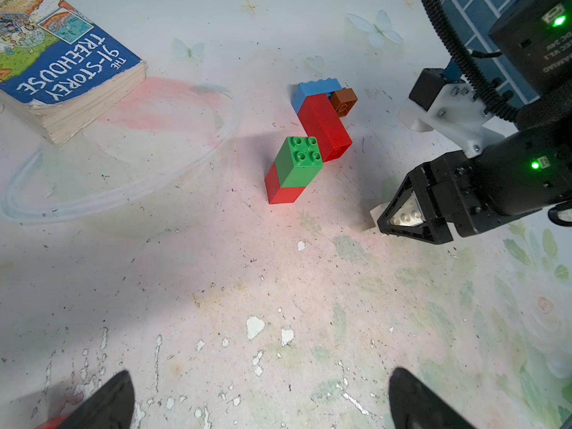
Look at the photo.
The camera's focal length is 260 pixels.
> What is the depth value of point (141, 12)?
0.345m
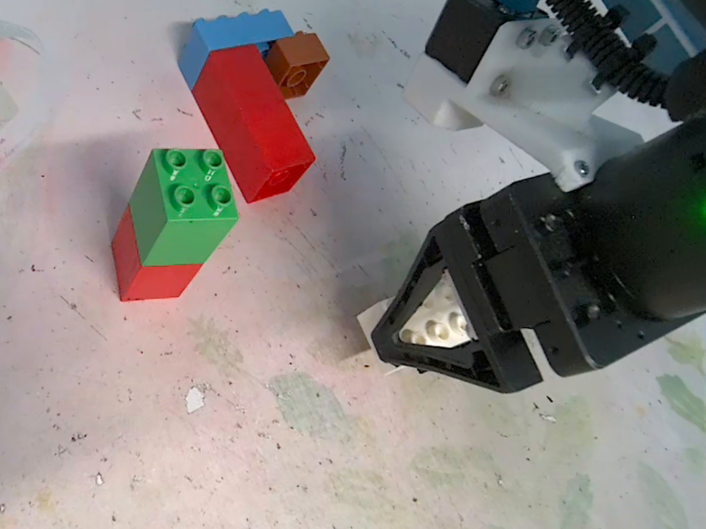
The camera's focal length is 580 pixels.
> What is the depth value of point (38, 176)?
0.269m
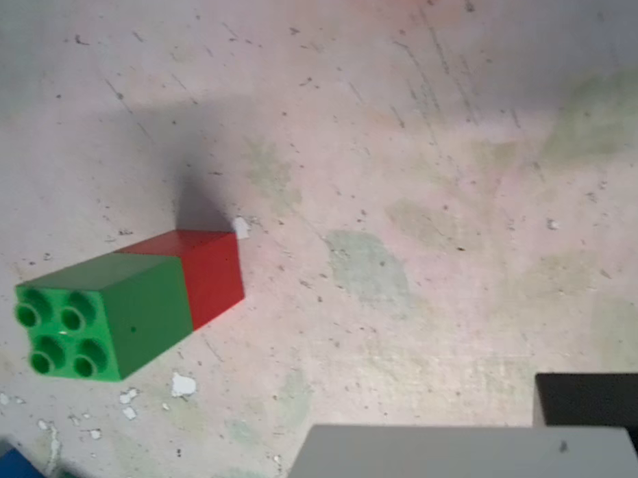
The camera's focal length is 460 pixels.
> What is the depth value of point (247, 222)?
0.242m
